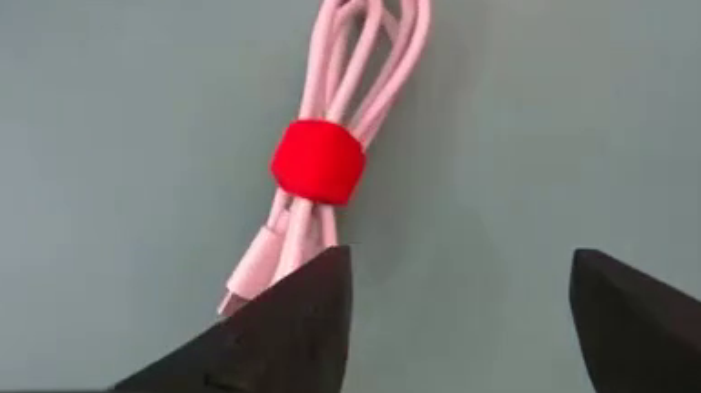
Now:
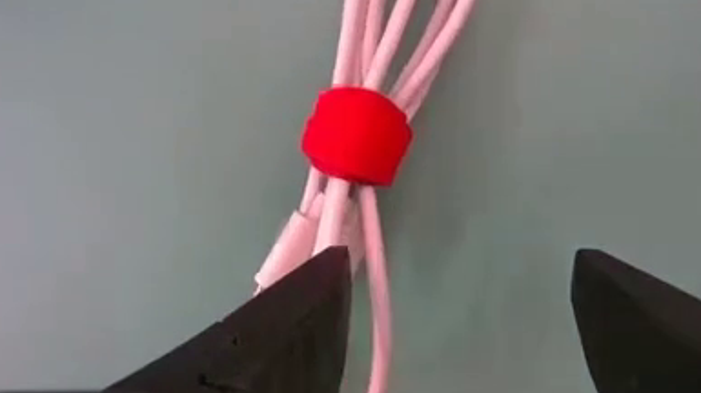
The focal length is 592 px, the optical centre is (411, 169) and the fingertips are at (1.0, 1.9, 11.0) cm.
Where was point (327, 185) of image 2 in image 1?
[292, 204]
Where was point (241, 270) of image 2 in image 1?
[208, 279]
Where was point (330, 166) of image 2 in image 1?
[295, 187]
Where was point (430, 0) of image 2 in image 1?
[386, 46]
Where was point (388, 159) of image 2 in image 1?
[346, 182]
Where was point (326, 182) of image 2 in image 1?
[291, 201]
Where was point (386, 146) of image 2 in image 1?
[345, 171]
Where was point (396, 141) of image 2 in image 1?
[353, 166]
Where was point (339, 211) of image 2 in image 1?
[303, 227]
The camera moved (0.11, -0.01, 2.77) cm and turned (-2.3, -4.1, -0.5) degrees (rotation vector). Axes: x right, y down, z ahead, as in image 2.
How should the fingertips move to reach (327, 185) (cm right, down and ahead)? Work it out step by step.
Same point in image 1: (292, 204)
Lens distortion: small
Without the rotation = (292, 204) rotated by (2.3, 4.1, 0.5) degrees = (335, 179)
Shift in x = 335 - 327 = 8 px, too small to triangulate
Depth by eye ≈ 13.9 cm
Right of the camera = (x - centre x) × depth / focal length = (327 - 411) × 13.9 / 592 = -2.0 cm
Down from the camera = (y - centre y) × depth / focal length = (185 - 169) × 13.9 / 592 = 0.4 cm
From the fingertips = (right, down, depth) - fingertips = (-2.0, 0.4, 13.9) - (1.0, 1.9, 11.0) = (-3.0, -1.5, 2.9) cm
Between the fingers? no
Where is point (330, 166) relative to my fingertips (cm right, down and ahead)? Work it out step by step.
Same point in image 1: (295, 187)
Lens distortion: small
Without the rotation = (295, 187) rotated by (2.3, 4.1, 0.5) degrees = (338, 162)
Shift in x = 338 - 330 = 8 px, too small to triangulate
Depth by eye ≈ 13.4 cm
Right of the camera = (x - centre x) × depth / focal length = (330 - 411) × 13.4 / 592 = -1.8 cm
Down from the camera = (y - centre y) × depth / focal length = (166 - 169) × 13.4 / 592 = -0.1 cm
From the fingertips = (right, down, depth) - fingertips = (-1.8, -0.1, 13.4) - (1.0, 1.9, 11.0) = (-2.8, -2.0, 2.4) cm
Between the fingers? no
